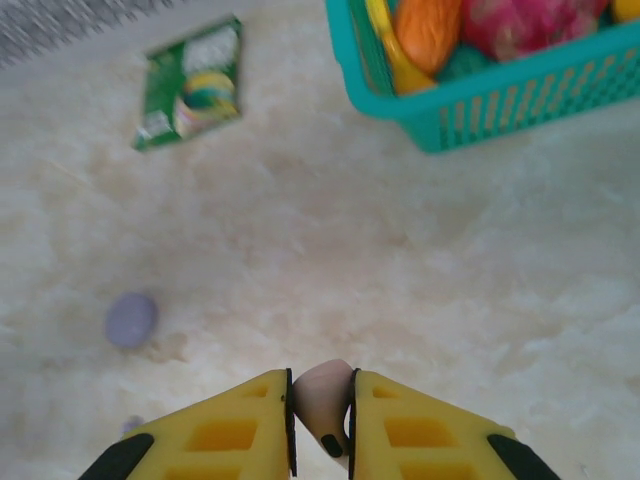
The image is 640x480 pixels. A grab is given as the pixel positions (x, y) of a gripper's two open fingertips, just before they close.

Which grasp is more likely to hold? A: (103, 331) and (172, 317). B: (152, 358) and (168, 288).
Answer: A

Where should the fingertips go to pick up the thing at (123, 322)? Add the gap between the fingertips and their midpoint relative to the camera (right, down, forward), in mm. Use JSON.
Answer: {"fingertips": [[122, 359], [151, 286]], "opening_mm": 69, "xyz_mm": [-169, 72, 362]}

